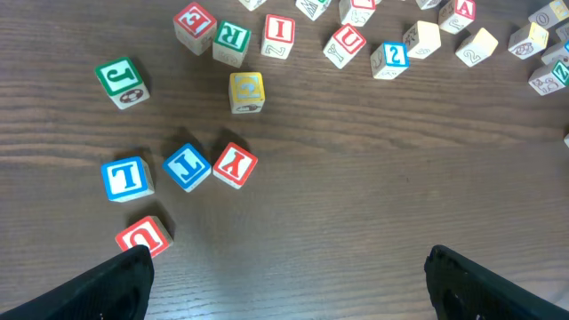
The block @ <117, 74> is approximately 30 millimetres in width.
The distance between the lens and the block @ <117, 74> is 247 millimetres.
